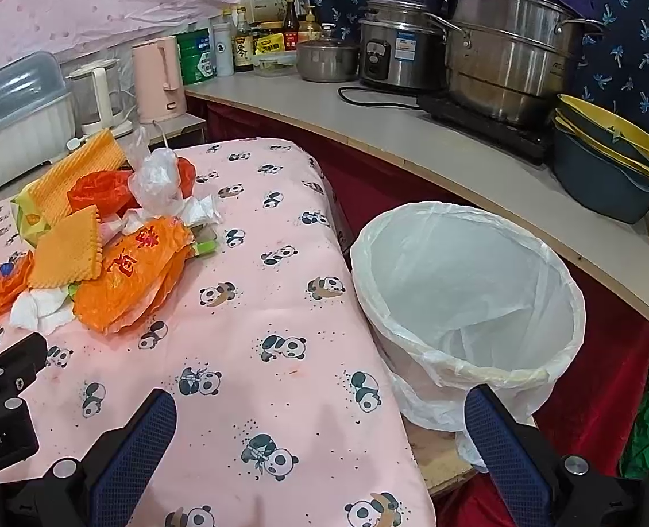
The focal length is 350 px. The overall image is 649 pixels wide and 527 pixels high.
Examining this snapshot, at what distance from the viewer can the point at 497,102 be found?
0.555m

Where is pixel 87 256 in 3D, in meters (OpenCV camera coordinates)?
(-0.224, -0.011, 0.284)

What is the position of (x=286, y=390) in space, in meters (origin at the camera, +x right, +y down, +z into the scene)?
(-0.028, 0.092, 0.246)

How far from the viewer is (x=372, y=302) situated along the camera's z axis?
293 millimetres

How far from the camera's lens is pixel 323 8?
1146 millimetres

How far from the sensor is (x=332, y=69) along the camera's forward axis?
888mm

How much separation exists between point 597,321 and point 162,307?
23.73 inches

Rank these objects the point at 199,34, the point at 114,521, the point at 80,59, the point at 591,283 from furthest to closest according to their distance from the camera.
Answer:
the point at 199,34 → the point at 80,59 → the point at 591,283 → the point at 114,521

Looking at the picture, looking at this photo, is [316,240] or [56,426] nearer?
[56,426]

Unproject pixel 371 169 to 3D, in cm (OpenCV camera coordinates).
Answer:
(9.1, -18.3, 67.4)

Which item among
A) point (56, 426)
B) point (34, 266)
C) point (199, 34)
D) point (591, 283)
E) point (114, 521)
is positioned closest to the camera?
point (114, 521)

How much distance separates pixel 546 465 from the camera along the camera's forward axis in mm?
62

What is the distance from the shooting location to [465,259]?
1.475ft

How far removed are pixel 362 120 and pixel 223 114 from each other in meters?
0.437

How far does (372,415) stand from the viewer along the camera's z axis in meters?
0.234

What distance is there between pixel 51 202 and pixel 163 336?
0.261 metres

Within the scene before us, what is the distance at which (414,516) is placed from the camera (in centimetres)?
18.1

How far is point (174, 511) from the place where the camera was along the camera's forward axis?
0.173m

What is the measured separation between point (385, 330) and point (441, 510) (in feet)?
2.285

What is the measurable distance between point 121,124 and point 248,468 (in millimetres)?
947

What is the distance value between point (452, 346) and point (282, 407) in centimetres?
36.9

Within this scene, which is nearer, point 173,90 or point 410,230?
point 410,230

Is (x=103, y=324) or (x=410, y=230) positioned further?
(x=410, y=230)
